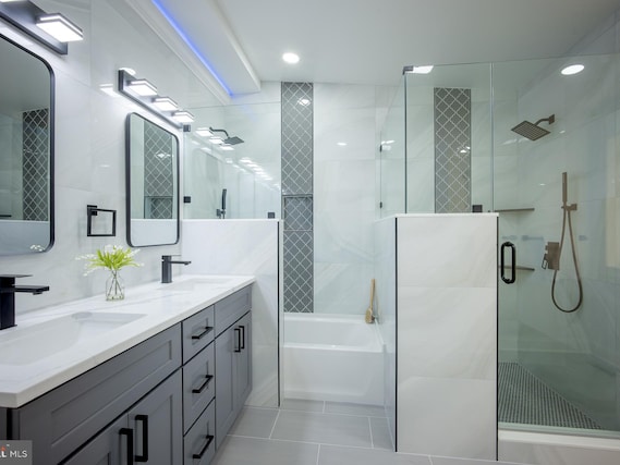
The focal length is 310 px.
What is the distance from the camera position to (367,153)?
3.26 m

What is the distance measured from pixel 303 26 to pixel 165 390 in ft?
8.18

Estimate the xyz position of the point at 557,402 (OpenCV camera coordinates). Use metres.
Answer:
(1.52, 1.04, 1.95)

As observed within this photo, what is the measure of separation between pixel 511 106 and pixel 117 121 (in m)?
2.32

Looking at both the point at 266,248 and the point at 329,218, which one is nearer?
the point at 266,248

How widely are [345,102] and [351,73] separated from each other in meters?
0.30

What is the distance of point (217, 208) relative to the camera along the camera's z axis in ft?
8.18

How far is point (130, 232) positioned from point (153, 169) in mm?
489

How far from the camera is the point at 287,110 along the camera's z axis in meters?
3.34

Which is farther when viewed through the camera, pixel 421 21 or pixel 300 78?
pixel 300 78

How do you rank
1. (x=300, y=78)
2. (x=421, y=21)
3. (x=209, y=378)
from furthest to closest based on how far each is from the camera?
(x=300, y=78) > (x=421, y=21) > (x=209, y=378)

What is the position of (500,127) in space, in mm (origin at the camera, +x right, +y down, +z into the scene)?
(1143, -628, 1903)

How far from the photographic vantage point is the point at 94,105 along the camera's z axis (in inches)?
63.3

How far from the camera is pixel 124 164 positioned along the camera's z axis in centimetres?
186

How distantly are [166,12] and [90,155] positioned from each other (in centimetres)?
120

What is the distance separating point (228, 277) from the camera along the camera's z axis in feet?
7.56

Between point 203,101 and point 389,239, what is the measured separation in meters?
2.05

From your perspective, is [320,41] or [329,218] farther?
[329,218]

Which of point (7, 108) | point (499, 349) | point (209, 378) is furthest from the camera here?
point (499, 349)

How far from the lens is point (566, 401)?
1949mm

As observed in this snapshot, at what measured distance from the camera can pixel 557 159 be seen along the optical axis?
1.90 m

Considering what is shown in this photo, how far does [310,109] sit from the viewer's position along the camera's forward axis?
3.32m

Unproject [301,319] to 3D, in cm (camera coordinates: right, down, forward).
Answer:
(-9, 89, 320)
